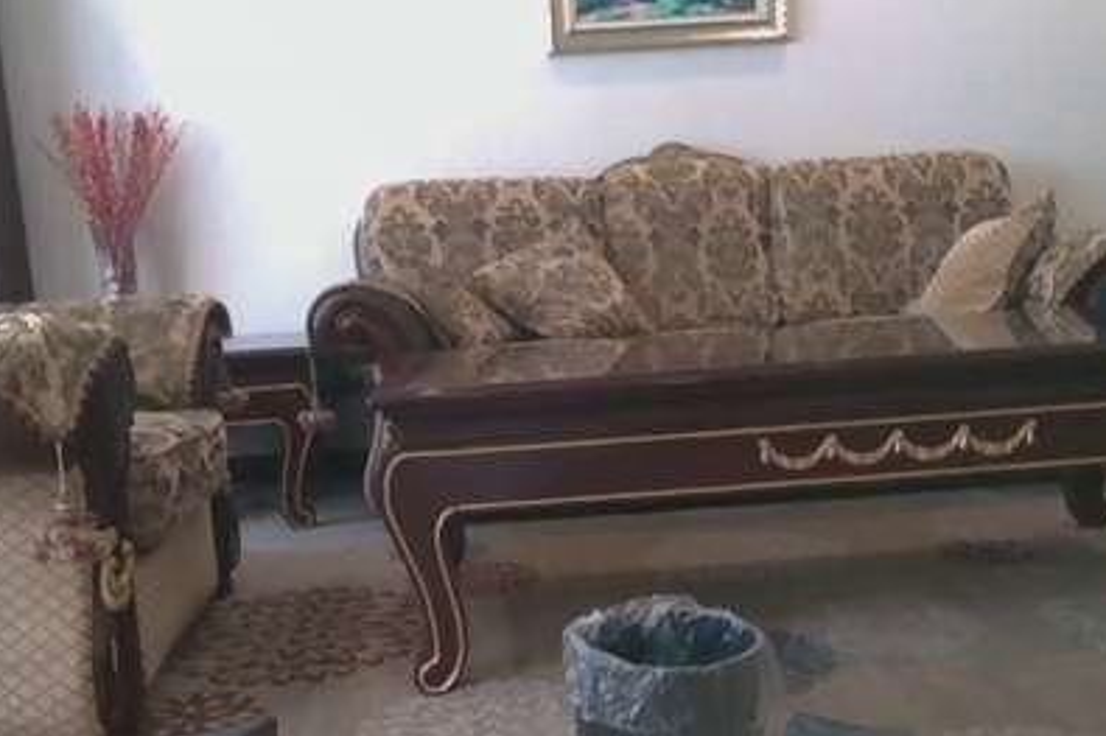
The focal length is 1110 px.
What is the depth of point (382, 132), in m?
3.648
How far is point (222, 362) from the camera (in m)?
2.462
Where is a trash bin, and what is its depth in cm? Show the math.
Location: (670, 673)
Edges: (577, 716), (762, 710)
Apparent span = √((762 − 577)² + (716 − 710)²) = 185 px
Actual span ≈ 19.9 cm
Distance from the camera = focal length × actual span ÷ apparent span = 1110 × 19.9 ÷ 185 = 119.4 cm
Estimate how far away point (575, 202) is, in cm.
342.4
